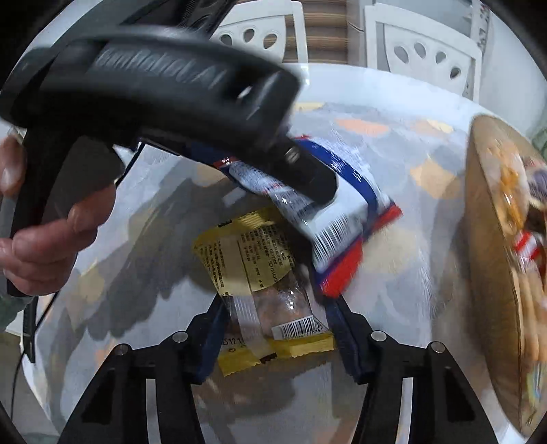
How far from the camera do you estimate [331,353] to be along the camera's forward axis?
10.5cm

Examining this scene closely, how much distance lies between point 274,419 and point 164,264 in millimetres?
133

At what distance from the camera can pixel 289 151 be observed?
0.08 meters

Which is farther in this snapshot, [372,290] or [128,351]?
[372,290]

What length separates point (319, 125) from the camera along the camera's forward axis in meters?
0.18

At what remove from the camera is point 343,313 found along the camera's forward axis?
0.09m

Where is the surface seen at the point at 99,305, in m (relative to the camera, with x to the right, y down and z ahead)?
(-0.162, 0.060, 0.139)

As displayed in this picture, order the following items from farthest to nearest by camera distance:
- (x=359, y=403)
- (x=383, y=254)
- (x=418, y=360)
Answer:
(x=383, y=254) > (x=359, y=403) > (x=418, y=360)

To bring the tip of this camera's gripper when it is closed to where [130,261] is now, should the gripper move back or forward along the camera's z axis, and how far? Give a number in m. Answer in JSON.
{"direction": "forward", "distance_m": 0.023}

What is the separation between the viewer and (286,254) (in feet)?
0.35

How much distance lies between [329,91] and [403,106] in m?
0.11

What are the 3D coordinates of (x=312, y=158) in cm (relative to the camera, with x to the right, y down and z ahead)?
(1.6, -3.6, 8.7)

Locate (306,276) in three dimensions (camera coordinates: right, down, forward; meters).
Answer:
(0.016, 0.018, 0.107)

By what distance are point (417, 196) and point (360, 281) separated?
0.288ft

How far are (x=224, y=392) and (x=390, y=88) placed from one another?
1.409 feet

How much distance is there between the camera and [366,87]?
0.789ft

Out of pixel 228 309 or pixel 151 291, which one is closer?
pixel 228 309

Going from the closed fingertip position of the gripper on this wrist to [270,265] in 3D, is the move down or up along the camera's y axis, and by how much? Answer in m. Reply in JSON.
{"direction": "up", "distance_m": 0.025}

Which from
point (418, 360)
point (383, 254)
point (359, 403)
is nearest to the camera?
point (418, 360)

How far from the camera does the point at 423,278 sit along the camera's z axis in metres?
0.11

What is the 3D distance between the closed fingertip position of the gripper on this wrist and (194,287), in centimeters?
5.6

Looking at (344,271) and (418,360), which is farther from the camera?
(344,271)

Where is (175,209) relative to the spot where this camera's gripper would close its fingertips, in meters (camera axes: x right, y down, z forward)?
(-0.086, -0.064, 0.037)

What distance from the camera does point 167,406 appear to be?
39 millimetres

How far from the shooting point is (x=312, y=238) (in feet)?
0.34

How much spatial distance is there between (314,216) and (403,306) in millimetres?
79

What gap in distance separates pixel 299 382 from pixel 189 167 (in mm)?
200
